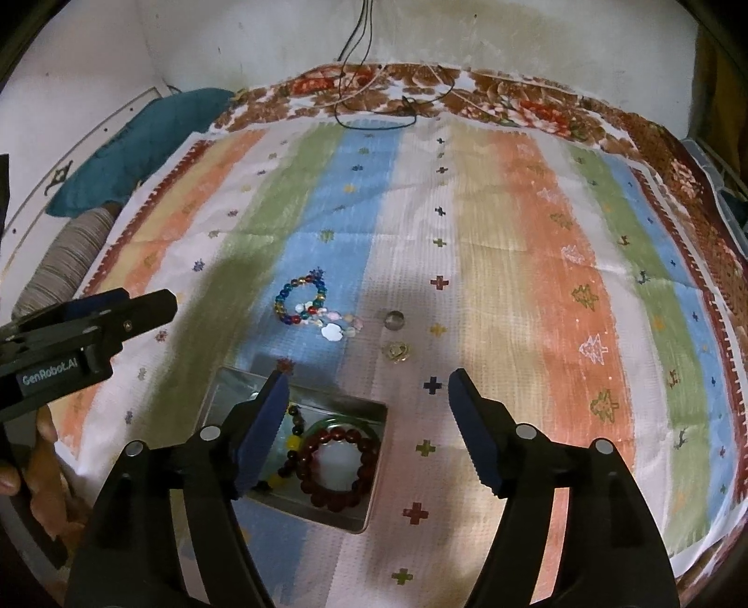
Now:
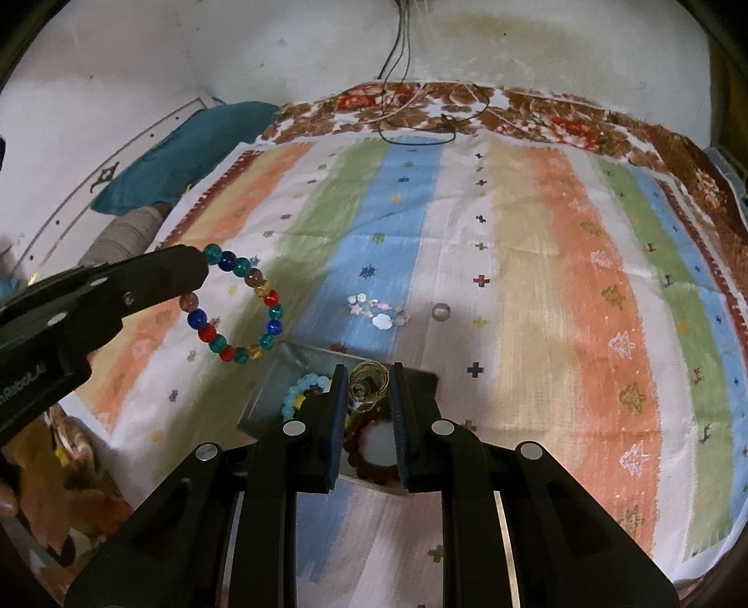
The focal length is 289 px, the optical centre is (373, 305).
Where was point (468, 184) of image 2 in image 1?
[428, 172]
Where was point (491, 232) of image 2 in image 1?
[452, 226]
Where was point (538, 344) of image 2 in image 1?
[502, 353]
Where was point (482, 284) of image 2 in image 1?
[440, 286]
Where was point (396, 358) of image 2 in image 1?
[346, 373]
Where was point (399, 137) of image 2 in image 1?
[355, 121]
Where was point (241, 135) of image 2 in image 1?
[194, 125]
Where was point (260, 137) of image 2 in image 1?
[213, 125]
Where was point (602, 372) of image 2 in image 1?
[572, 379]
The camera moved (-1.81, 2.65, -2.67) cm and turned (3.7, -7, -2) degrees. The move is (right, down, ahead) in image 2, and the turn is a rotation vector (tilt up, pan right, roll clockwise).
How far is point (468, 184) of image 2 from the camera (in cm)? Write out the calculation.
Match in image 1: (428, 172)
Lens distortion: too large to triangulate
Depth ≈ 44.7 cm
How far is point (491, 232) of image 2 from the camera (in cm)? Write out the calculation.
Match in image 1: (452, 226)
Lens distortion: too large to triangulate
Depth ≈ 36.5 cm
